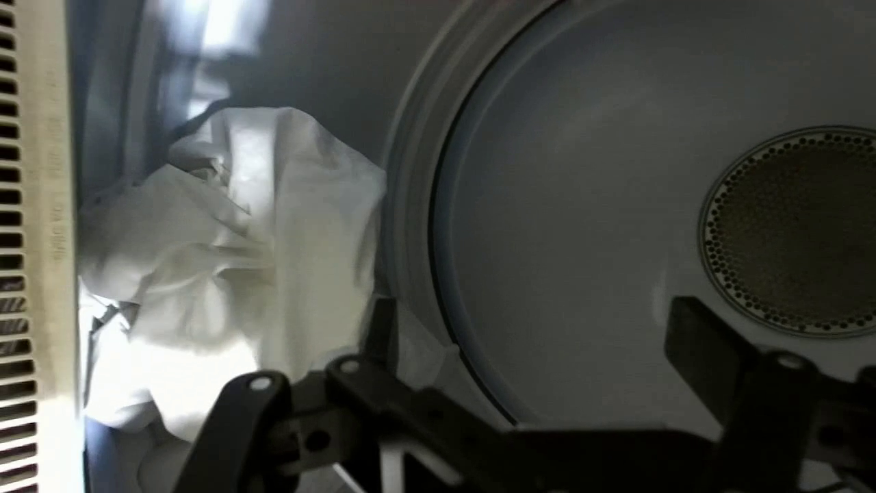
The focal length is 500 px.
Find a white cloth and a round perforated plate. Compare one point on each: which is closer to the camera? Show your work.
White cloth: pixel (233, 245), depth: about 37.1 cm
Round perforated plate: pixel (789, 211), depth: about 49.9 cm
Compare the depths: 37.1 < 49.9
Closer to the camera: white cloth
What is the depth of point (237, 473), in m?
0.083
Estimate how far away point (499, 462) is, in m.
0.076
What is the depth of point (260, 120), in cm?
43.5
